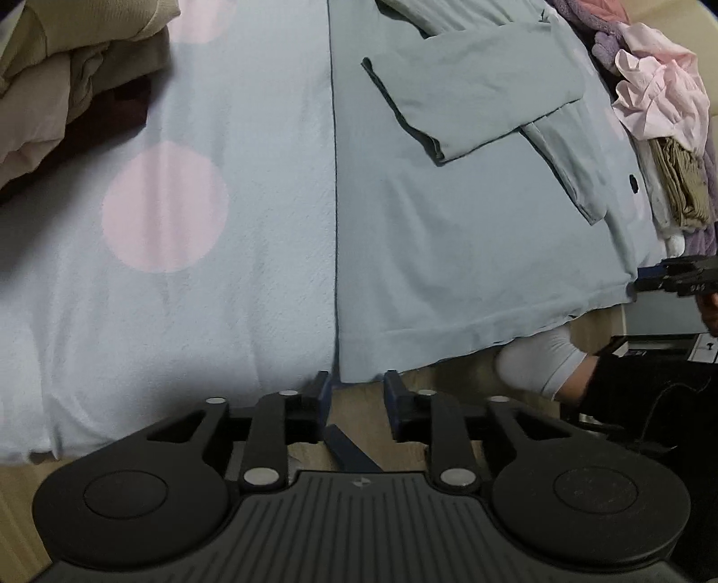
how far is the polka-dot bed sheet near 180,269 from the grey-blue shirt near 471,251 in real life
[inches] Use a full sentence.
=> A straight line from the grey-blue shirt near 471,251 to the polka-dot bed sheet near 180,269 would be 7.4 in long.
Guess how far the sleeve near 471,98 is from the lens. [inches] Use a full sentence.
=> The range from the camera to the sleeve near 471,98 is 9.2 in.
Please estimate how far pixel 197,445 lies from the sleeve near 471,98. [inches] Tell me briefly.
=> Straight-line distance, pixel 197,445 to the sleeve near 471,98: 11.5 in.
Which has more distance from the camera: pixel 349,535 or the polka-dot bed sheet near 180,269? Use a full sentence.
=> Of the polka-dot bed sheet near 180,269 and pixel 349,535, the camera is farther from the polka-dot bed sheet near 180,269.
What's the camera's distance to the grey-blue shirt near 471,251 (inches)? Use a full sentence.
=> In camera coordinates, the grey-blue shirt near 471,251 has a depth of 9.0 in.
